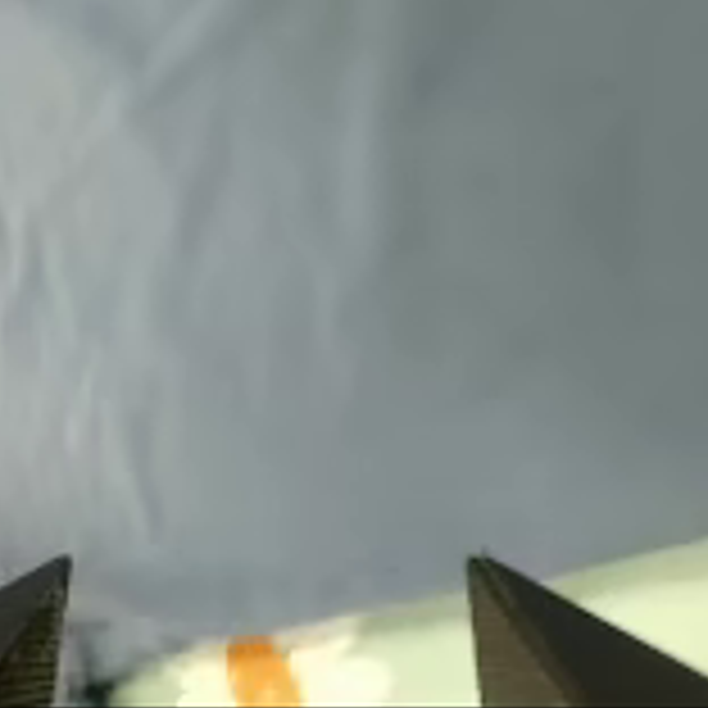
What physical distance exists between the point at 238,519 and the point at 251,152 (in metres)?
0.118

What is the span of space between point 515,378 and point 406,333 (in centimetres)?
3.4

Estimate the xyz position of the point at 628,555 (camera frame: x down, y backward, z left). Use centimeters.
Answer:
(4.5, -23.6, -6.1)

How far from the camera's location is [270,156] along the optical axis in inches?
11.37

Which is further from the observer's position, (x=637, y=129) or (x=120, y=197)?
(x=120, y=197)

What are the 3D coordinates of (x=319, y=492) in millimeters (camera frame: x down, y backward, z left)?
(41, -303, 10)

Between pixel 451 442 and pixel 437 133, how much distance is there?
0.249 feet

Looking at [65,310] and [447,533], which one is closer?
[447,533]

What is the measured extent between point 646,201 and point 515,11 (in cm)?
5.0

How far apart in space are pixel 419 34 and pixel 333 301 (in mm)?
74

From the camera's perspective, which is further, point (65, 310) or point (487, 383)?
point (65, 310)

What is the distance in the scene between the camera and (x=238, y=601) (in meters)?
0.342

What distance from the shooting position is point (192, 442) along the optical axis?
342 millimetres

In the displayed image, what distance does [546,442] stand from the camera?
24.4 centimetres

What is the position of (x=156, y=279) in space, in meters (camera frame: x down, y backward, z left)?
(-0.025, -0.336, 0.064)

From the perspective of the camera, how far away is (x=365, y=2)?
0.255 m

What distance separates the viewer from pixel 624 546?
0.775 ft

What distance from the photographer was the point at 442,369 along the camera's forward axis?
0.262 metres

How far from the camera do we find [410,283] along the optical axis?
263 mm

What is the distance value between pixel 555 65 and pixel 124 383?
0.650 feet

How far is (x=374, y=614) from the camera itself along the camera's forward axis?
11.67 inches
